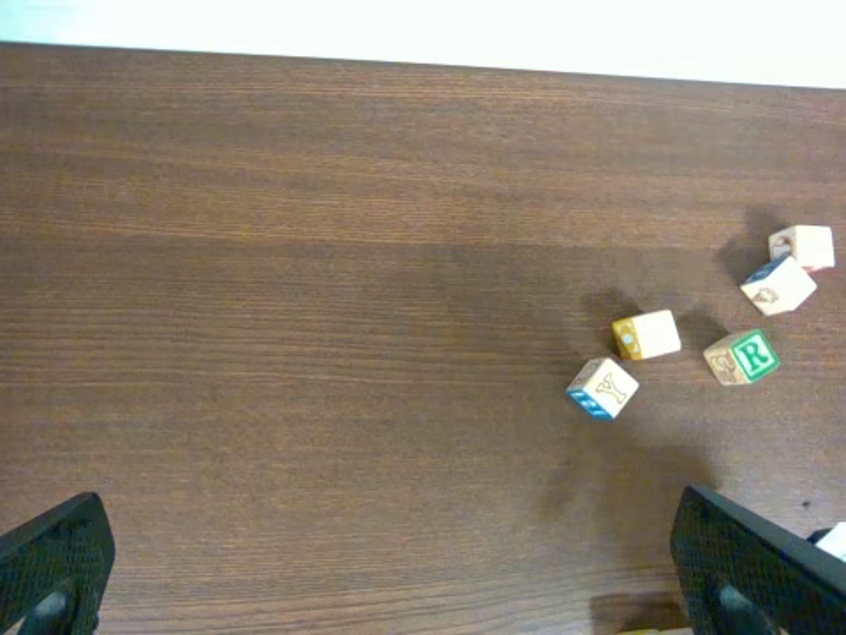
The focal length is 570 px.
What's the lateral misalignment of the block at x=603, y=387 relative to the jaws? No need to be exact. 14 cm right.
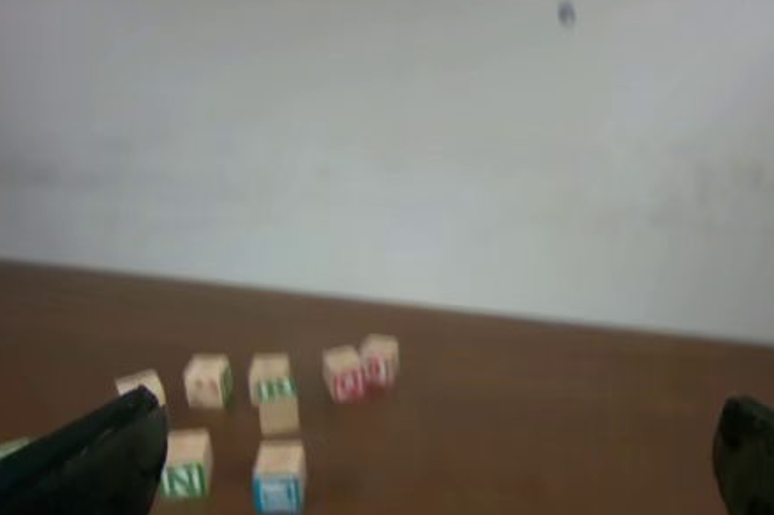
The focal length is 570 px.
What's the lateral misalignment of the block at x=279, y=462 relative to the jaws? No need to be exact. 11 cm left.
